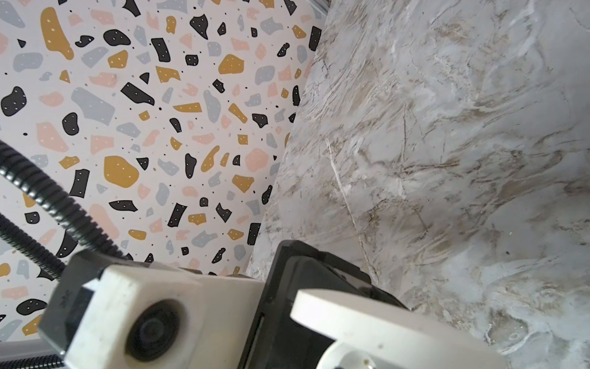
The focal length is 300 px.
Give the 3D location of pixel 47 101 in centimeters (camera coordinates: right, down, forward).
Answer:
(-44.0, -13.5, 57.7)

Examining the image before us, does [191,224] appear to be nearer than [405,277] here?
No

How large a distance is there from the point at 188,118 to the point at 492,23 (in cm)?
57.5

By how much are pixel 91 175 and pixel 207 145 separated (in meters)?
0.232

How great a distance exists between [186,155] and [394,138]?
1.504ft

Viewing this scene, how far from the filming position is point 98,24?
0.606 meters

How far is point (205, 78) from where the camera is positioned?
27.77 inches

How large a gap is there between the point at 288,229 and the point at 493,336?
1.329 ft

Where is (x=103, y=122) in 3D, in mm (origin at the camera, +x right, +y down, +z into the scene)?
(-371, -109, 620)

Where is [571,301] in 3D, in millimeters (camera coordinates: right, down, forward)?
(235, 93, 239)

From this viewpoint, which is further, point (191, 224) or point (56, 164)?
point (191, 224)

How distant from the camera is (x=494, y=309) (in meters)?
0.281

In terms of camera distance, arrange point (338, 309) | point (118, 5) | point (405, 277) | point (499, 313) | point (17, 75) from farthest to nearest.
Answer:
point (118, 5), point (17, 75), point (405, 277), point (499, 313), point (338, 309)

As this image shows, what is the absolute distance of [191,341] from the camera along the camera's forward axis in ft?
0.343

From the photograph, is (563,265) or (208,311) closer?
(208,311)

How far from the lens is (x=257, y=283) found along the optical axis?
0.155m

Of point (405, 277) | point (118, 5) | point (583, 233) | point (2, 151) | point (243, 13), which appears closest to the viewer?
point (2, 151)

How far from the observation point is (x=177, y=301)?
102mm

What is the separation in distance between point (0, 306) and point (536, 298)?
812mm

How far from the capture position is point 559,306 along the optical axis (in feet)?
0.799

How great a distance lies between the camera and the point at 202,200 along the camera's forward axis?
726mm

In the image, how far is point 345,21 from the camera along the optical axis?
68.9 centimetres

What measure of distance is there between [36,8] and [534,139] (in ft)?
2.515
